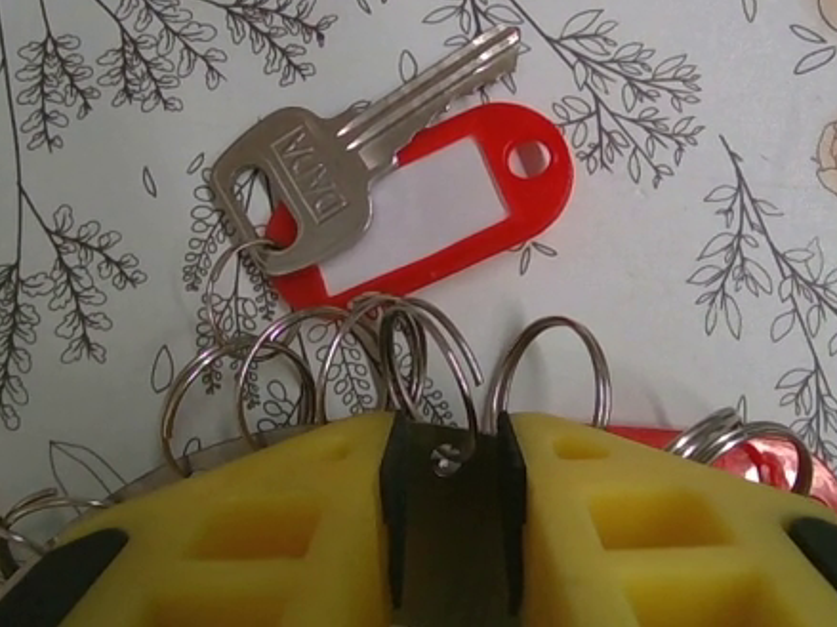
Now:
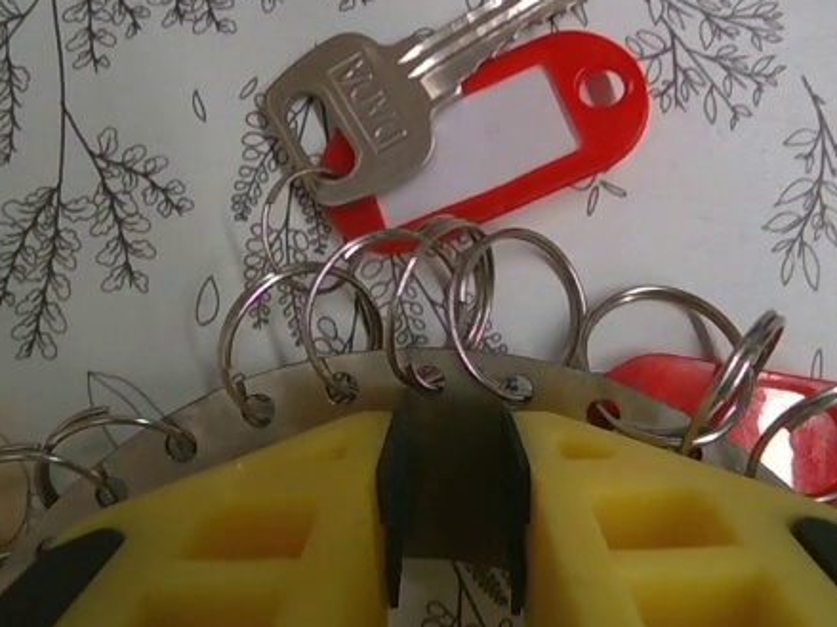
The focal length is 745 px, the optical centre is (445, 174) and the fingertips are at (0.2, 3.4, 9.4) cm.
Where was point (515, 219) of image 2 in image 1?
[451, 285]
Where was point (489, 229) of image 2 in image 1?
[426, 296]
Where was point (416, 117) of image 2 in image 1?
[355, 188]
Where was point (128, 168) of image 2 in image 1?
[83, 244]
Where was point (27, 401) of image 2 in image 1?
out of view
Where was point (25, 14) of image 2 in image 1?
out of view
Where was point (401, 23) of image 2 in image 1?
[339, 97]
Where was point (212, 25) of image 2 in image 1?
[160, 104]
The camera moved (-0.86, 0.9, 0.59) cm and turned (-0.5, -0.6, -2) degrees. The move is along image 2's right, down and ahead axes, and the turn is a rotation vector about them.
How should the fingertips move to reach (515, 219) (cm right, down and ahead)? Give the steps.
In image 1: (451, 285)
Lens distortion: small
Corrected for the turn = (451, 285) rotated by (0.5, 0.6, 2) degrees = (455, 279)
Disparity in x = 455 − 515 = -60 px
Pixels from centre = 455 − 445 = 10 px
Depth = (focal length × move right − pixels from centre × move ahead) ÷ disparity = (745 × (-0.86) − 10 × 0.59) ÷ (-60) = (-640.7 − 5.9) ÷ (-60) = -646.6 ÷ (-60) = 10.8 cm
Right of the camera = (x − centre x) × depth ÷ focal length = (515 − 445) × 10.8 ÷ 745 = 1.0 cm
Down from the camera = (y − centre y) × depth ÷ focal length = (219 − 174) × 10.8 ÷ 745 = 0.7 cm
From the fingertips = (right, down, depth) − fingertips = (1.0, 0.7, 10.8) − (0.2, 3.4, 9.4) = (0.8, -2.7, 1.4) cm
Between the fingers? no
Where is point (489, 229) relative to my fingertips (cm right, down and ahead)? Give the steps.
In image 1: (426, 296)
Lens distortion: small
Corrected for the turn = (426, 296) rotated by (0.5, 0.6, 2) degrees = (430, 289)
Disparity in y = 289 − 229 = 60 px
Pixels from centre = 289 − 174 = 115 px
Depth = (focal length × move down − pixels from centre × move ahead) ÷ disparity = (745 × 0.9 − 115 × 0.59) ÷ 60 = (670.5 − 67.85) ÷ 60 = 602.65 ÷ 60 = 10.0 cm
Right of the camera = (x − centre x) × depth ÷ focal length = (489 − 445) × 10.0 ÷ 745 = 0.6 cm
Down from the camera = (y − centre y) × depth ÷ focal length = (229 − 174) × 10.0 ÷ 745 = 0.7 cm
From the fingertips = (right, down, depth) − fingertips = (0.6, 0.7, 10.0) − (0.2, 3.4, 9.4) = (0.4, -2.7, 0.6) cm
Between the fingers? no
